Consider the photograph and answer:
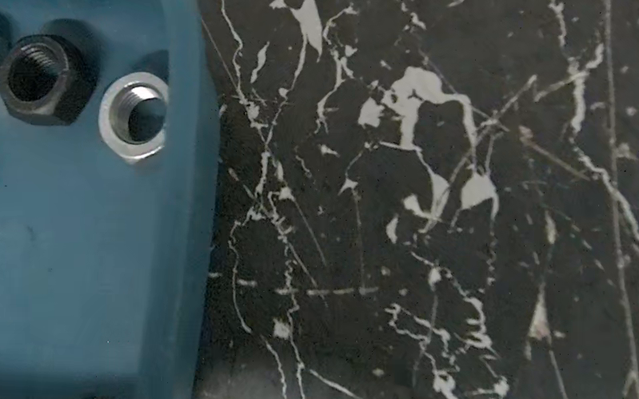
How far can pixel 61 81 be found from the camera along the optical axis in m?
0.146

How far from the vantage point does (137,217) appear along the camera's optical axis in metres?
0.156

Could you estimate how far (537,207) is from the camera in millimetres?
151

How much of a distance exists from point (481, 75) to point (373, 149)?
1.42 inches

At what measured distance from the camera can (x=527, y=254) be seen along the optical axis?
0.151 m

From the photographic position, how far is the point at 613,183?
151mm

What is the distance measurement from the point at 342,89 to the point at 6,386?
0.416ft

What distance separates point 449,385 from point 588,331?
0.036 meters

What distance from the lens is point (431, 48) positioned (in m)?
0.156

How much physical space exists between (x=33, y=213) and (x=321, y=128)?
92 millimetres

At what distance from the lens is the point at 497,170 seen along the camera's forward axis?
0.501 feet

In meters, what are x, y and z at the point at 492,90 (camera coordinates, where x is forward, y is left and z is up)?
(0.154, -0.047, 0.029)

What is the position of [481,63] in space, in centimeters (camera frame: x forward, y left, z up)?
(15.5, -4.5, 3.7)

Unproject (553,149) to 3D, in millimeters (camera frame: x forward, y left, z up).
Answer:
(152, -62, 14)

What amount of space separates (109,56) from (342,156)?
7.8 cm

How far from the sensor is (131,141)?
0.149 meters

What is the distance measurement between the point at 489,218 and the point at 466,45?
0.046 m

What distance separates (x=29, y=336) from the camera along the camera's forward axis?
156 mm
